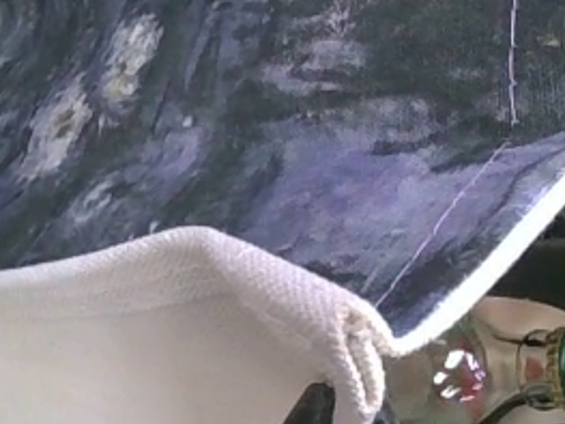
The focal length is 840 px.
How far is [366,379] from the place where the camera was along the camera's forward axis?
11.4cm

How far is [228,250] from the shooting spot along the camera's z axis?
12.6cm

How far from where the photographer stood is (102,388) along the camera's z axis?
0.548 feet

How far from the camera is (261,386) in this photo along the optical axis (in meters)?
0.140

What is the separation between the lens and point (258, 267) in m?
0.122

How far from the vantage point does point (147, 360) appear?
154mm

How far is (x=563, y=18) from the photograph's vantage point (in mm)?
162
